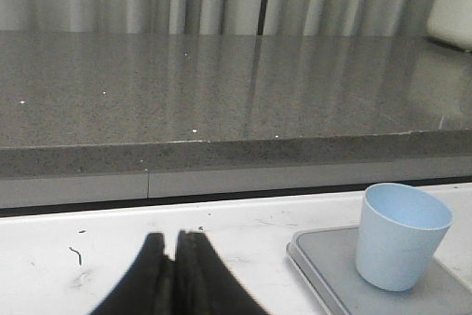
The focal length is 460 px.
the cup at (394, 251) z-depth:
41.2 cm
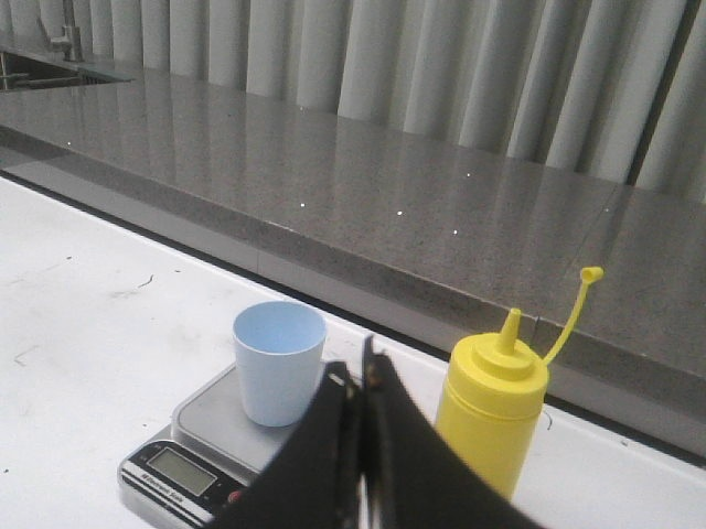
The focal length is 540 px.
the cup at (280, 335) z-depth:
46.0 cm
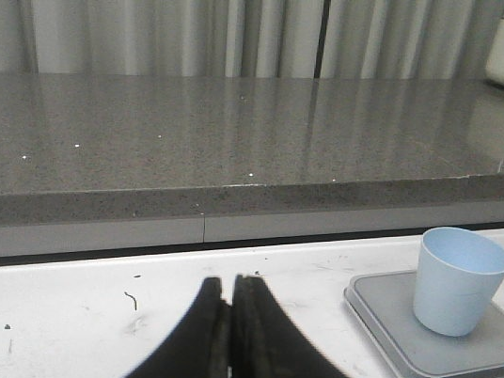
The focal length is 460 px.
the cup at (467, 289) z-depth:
40.3 cm
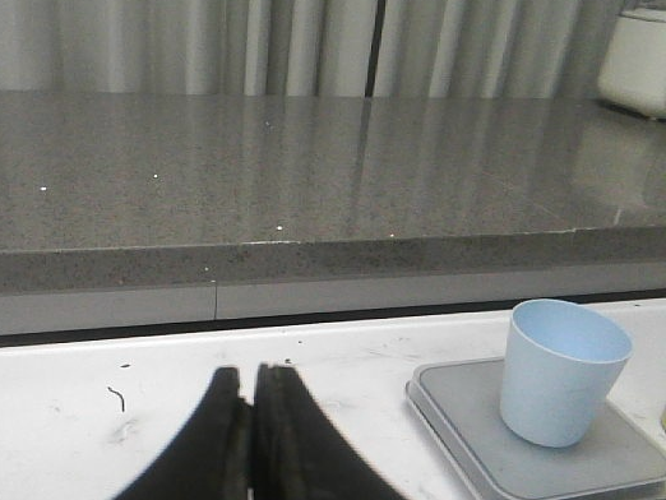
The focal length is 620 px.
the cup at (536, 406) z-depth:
42.7 cm
